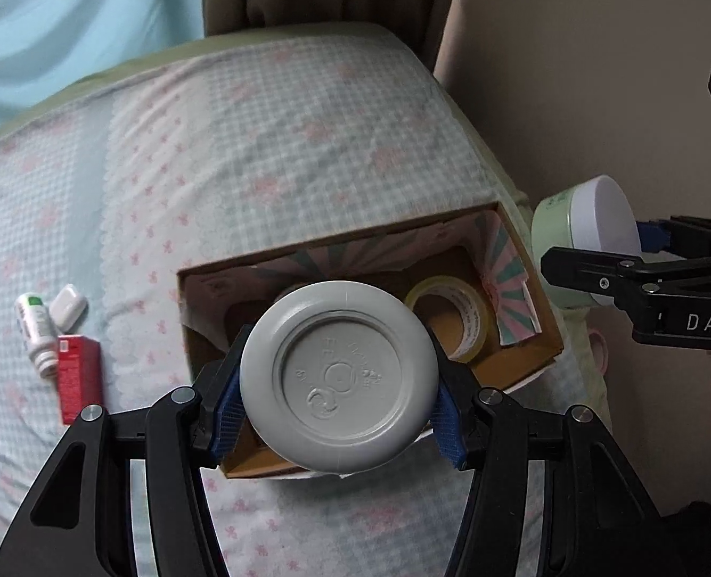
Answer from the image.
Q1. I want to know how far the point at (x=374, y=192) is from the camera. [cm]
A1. Approximately 40.5 centimeters.

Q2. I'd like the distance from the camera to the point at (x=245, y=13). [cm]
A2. Approximately 49.3 centimeters.

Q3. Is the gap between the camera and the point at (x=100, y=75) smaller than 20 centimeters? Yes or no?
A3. No.

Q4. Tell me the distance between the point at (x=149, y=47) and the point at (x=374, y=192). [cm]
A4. Approximately 80.0 centimeters.

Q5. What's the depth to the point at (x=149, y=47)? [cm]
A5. Approximately 57.6 centimeters.

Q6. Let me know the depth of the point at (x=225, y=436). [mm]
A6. Approximately 72 millimeters.

